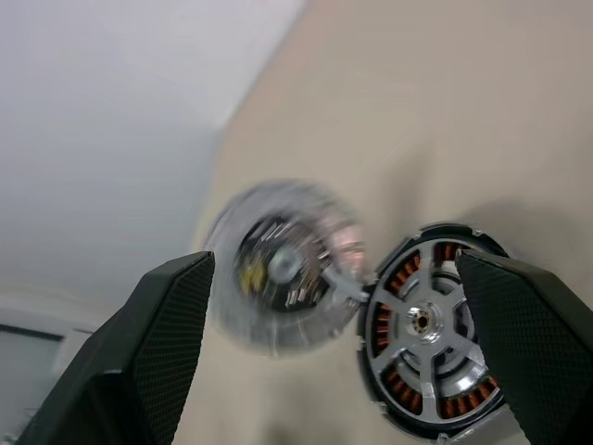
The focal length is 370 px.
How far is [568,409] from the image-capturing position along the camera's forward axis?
0.211 ft

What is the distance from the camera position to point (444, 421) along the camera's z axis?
14.5cm

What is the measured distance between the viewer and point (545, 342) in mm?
69

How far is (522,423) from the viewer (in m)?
0.076

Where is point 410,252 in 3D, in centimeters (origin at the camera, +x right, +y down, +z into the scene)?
(5.8, 1.5, 17.8)

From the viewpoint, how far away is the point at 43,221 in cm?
87.6

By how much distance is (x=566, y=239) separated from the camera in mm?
149

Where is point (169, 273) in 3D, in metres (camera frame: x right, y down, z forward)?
(-0.026, 0.011, 0.077)

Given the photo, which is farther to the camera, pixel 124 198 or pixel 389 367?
pixel 124 198

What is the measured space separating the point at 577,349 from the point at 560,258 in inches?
4.20

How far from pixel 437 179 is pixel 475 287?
0.134 metres

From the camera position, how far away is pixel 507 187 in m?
0.178

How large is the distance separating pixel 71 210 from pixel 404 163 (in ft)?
2.815

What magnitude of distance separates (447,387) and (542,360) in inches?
3.59

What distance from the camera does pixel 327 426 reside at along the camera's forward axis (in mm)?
233

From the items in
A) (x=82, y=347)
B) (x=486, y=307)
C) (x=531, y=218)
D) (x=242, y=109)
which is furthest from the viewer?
(x=242, y=109)

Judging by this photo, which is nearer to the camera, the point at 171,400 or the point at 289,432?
the point at 171,400

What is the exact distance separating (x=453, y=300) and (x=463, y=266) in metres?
0.062

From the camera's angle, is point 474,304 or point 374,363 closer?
point 474,304

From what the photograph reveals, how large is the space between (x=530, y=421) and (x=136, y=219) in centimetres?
91.1

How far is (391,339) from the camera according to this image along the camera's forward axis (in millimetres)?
177

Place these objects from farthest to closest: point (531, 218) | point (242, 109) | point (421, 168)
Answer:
point (242, 109) > point (421, 168) > point (531, 218)

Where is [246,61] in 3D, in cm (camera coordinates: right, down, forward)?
(-7.4, -26.4, 59.9)
